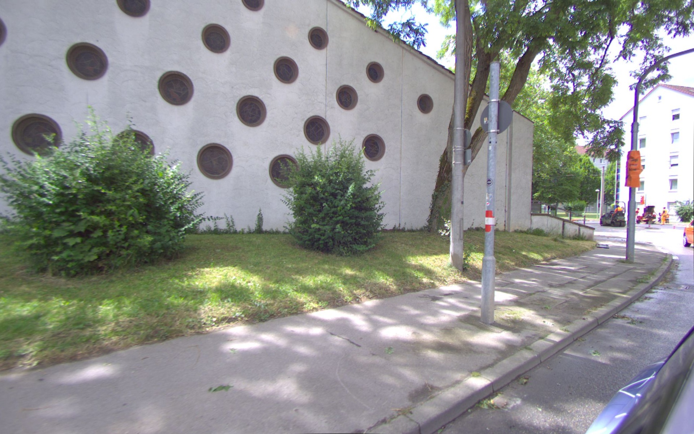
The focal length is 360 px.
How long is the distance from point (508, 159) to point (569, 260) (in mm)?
5568

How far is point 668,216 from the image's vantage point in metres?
36.8

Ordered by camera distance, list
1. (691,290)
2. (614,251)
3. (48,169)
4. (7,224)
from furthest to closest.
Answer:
(614,251)
(691,290)
(48,169)
(7,224)

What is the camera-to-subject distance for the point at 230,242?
7.77 meters

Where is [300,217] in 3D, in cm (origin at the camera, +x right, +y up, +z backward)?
(-92, -9, -792)

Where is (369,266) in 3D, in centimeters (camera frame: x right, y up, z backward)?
(49, -94, -657)

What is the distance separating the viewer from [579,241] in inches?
550

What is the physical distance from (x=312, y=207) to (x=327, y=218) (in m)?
0.38

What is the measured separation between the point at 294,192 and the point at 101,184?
11.8 feet

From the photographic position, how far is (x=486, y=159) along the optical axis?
1390 cm

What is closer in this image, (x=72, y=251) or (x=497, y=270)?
(x=72, y=251)

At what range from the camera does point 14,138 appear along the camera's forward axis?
8487mm

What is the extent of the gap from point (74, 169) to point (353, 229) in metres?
4.71

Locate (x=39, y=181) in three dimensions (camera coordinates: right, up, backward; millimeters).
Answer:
(-3735, 369, -4424)

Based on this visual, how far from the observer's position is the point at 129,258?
16.5 ft

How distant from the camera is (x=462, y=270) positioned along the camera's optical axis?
734 cm

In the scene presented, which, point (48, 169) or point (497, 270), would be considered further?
point (497, 270)

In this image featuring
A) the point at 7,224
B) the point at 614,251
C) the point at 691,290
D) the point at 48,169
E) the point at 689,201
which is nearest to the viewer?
the point at 7,224

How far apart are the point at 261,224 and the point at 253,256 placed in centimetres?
444

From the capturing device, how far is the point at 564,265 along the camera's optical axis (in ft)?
29.9

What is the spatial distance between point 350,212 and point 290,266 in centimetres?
179

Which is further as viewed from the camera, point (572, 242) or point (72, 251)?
point (572, 242)

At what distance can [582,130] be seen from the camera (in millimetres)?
12955
